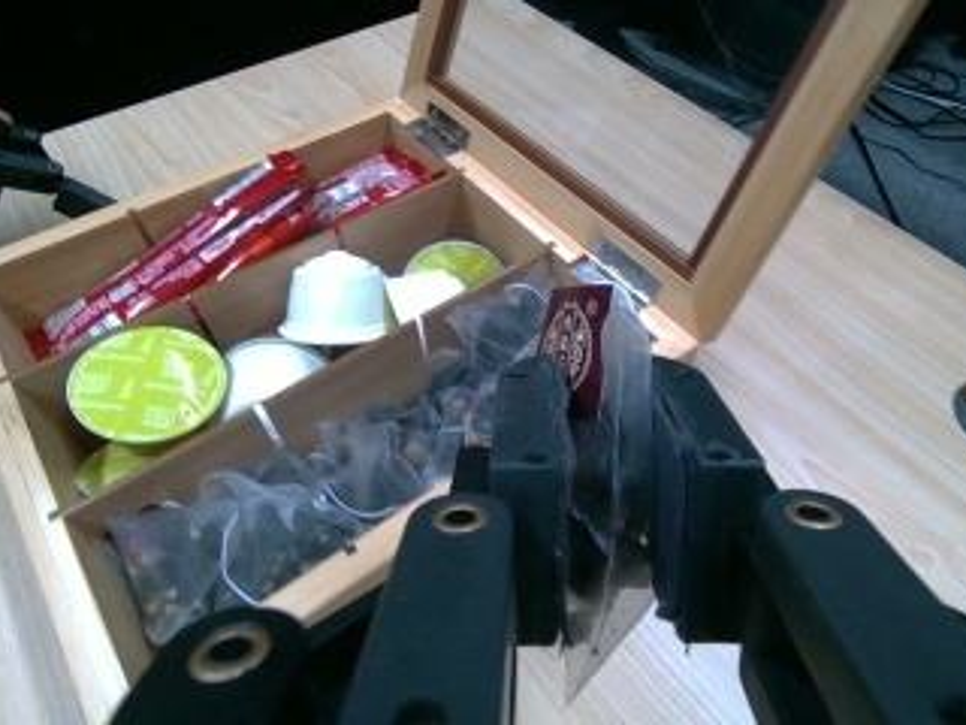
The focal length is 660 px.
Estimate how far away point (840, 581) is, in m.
0.06
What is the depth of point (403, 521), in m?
0.21
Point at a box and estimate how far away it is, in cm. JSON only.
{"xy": [599, 182], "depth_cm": 29.0}
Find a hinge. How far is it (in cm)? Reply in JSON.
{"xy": [436, 128], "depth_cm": 34.4}
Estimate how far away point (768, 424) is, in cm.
32.4
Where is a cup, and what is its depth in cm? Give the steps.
Pixel: (339, 309)
Edges: (288, 297), (384, 297)
Apparent size = 384 - 288 = 96 px
True size: about 4.1 cm
Distance = focal length * true size / apparent size = 660 * 4.1 / 96 = 28.2 cm
